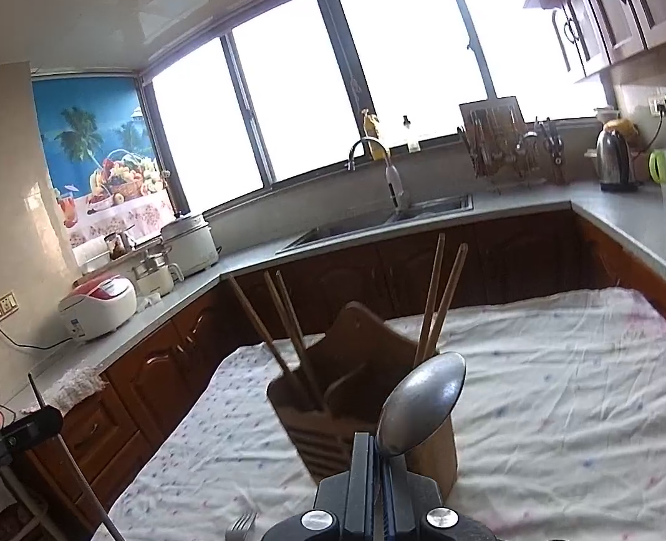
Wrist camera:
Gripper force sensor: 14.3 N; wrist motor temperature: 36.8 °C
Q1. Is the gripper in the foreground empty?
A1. No, the gripper is holding a spoon.

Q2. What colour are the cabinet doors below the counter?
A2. The cabinet doors below the counter are reddish brown.

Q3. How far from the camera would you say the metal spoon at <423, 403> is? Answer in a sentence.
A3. The estimated depth of the metal spoon at <423, 403> from the camera is 100 mm.

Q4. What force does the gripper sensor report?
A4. 14.3 N

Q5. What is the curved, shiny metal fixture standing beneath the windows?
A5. It is a kitchen sink faucet.

